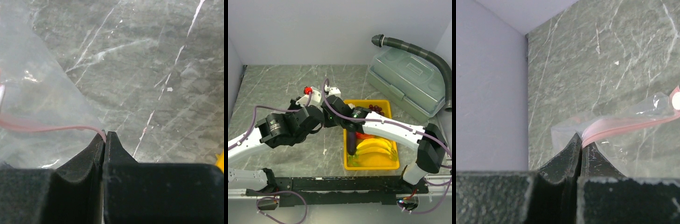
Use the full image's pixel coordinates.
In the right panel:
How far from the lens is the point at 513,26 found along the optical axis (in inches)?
29.70

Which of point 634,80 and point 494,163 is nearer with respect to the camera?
point 634,80

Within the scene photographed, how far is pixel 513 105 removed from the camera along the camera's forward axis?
65.9cm

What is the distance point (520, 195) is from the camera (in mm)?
33

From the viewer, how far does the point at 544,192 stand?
0.041 metres

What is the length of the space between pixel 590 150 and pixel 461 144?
0.483 m

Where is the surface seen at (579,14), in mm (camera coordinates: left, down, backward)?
(-36, -300, -618)

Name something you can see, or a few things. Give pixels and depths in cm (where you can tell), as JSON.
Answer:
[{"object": "white slider", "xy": [678, 100]}, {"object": "pink zipper", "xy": [628, 122]}, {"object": "zip-top bag", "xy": [657, 154], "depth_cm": 38.5}]

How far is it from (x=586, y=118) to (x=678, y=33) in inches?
11.30

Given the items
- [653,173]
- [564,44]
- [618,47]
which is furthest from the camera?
[564,44]

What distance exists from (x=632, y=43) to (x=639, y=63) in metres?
0.059

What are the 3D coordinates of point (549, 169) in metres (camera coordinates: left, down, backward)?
(0.007, 0.023, -0.083)

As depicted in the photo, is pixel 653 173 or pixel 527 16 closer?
pixel 653 173

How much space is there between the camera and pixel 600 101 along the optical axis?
499mm

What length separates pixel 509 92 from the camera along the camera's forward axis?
0.661 metres

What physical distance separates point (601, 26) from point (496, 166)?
47.6 cm

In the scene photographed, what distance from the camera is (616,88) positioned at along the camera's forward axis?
47.9 cm

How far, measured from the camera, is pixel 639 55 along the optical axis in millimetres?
458
